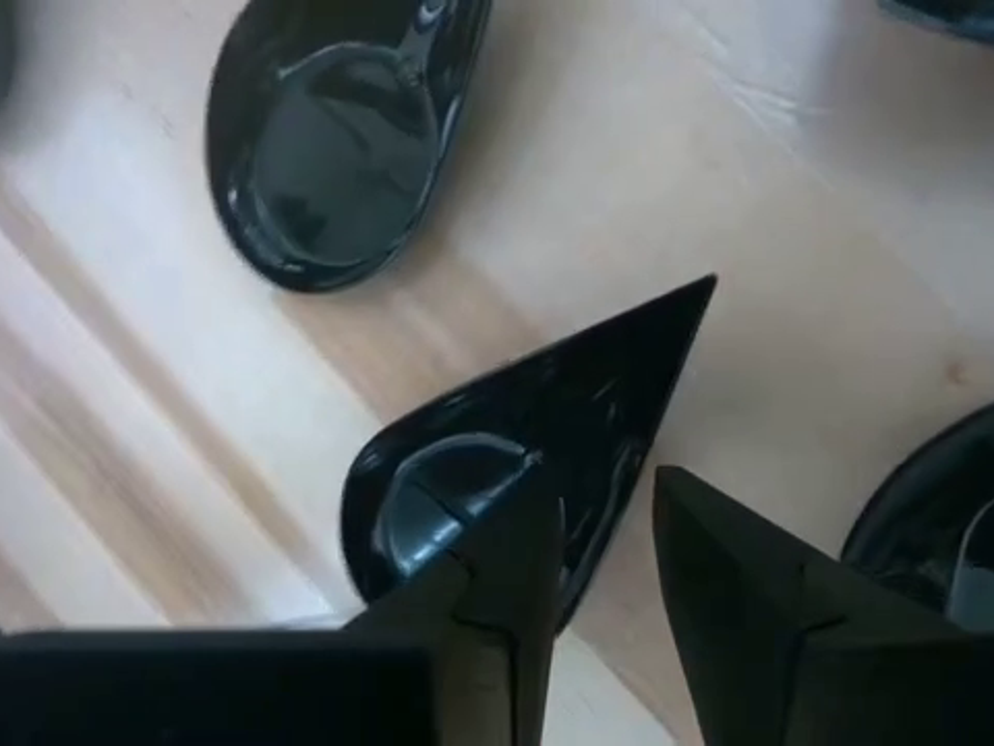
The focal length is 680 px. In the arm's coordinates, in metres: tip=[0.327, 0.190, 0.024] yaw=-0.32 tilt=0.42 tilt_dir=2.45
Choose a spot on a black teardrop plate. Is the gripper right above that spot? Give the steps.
Black teardrop plate: at (553, 421)
Going straight down, the gripper lands at: (617, 481)
Gap right in the picture: about -0.012 m
Gap up in the picture: about 0.010 m
Picture right, in the arm's axes = (cos(yaw), sin(yaw)) = (cos(-0.32), sin(-0.32)) = (0.949, -0.315)
Picture up, in the arm's axes = (-sin(yaw), cos(yaw)) = (0.315, 0.949)
Move = gap right * picture right + gap up * picture up = -0.012 * (0.949, -0.315) + 0.010 * (0.315, 0.949) = (-0.008, 0.013) m
Goal = tip + move = (0.327, 0.190) + (-0.008, 0.013) = (0.319, 0.203) m
Length of the move = sqrt((-0.008)^2 + 0.013^2) = 0.015 m
Lined up (within 0.02 m)? 0.015 < 0.02, so yes
